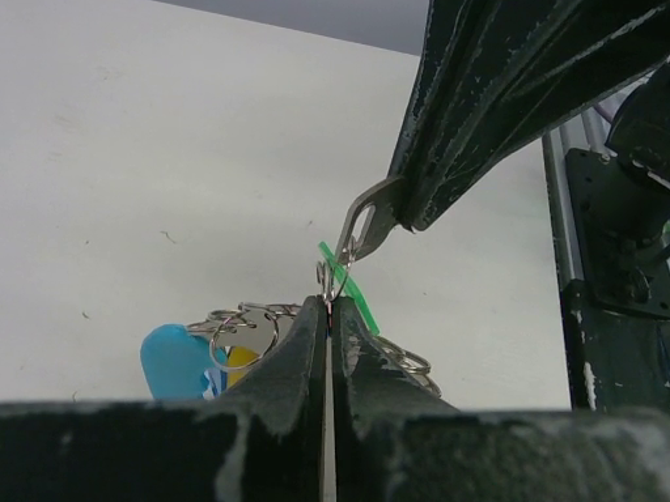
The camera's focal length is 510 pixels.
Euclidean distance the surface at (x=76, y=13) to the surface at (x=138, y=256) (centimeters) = 40
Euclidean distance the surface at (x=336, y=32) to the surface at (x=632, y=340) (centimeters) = 53
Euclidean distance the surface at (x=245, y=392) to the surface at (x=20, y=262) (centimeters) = 35
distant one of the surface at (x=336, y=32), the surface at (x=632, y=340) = surface at (x=336, y=32)
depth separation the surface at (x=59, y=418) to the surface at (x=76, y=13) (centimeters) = 56
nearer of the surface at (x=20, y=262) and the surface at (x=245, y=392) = surface at (x=245, y=392)
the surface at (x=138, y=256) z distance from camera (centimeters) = 38
